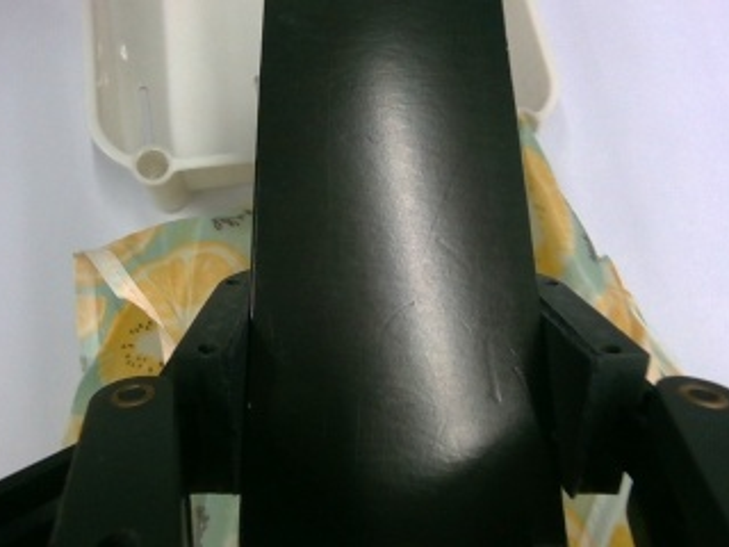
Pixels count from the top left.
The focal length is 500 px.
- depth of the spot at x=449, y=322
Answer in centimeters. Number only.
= 8.5
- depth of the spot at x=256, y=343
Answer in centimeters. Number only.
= 8.3
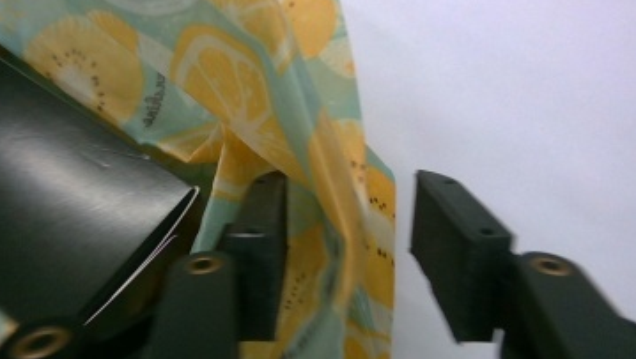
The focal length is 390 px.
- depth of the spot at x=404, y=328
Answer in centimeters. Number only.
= 14.6
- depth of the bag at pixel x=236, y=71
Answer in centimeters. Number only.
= 8.3
